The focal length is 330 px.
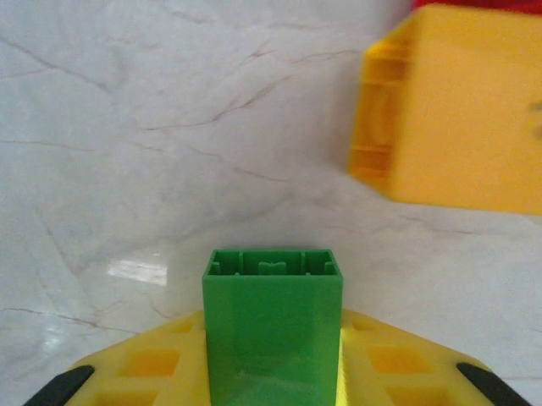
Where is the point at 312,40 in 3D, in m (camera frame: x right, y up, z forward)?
(0.011, 0.040, 0.080)

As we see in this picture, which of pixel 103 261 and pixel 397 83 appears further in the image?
pixel 103 261

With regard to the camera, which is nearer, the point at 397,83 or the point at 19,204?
the point at 397,83

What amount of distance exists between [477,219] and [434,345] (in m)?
0.042

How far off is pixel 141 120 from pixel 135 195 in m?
0.020

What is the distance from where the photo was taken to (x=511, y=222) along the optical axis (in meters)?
0.092

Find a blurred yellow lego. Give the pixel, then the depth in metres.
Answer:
(457,111), 0.054 metres

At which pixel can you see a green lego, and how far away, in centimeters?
(273, 325), 7.6 centimeters

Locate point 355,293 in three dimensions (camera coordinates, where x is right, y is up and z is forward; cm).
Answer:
(2.6, -2.6, 9.6)

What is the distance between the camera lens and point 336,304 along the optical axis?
0.076 meters

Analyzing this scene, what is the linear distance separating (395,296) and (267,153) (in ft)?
0.183

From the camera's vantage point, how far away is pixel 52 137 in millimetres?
85

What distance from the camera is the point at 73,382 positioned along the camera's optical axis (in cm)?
5.8

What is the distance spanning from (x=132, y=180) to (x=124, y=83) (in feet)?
0.081

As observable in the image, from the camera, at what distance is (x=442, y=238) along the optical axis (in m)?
0.093

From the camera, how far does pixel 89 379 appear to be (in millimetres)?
59

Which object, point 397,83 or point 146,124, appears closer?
point 397,83

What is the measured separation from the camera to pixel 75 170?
0.087m

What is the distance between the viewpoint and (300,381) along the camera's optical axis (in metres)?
0.079
